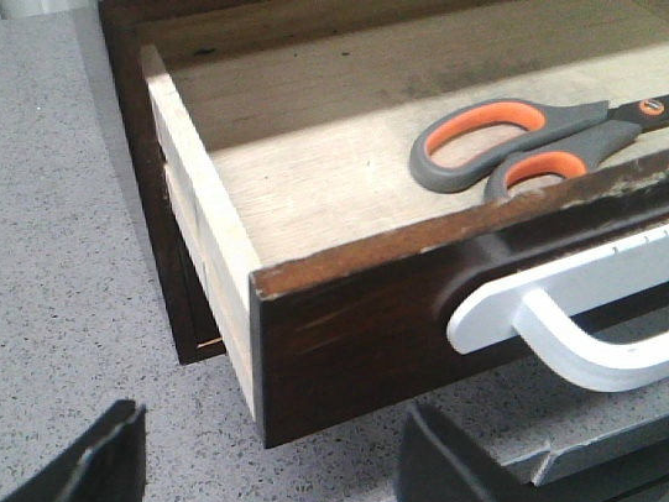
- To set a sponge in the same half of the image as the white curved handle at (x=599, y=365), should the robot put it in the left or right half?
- Right.
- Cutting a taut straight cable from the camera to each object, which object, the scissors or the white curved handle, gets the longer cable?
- The scissors.
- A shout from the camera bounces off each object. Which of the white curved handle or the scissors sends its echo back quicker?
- The white curved handle.
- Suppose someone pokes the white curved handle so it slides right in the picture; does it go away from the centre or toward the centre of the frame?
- Away from the centre.
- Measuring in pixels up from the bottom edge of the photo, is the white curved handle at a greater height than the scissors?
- No.
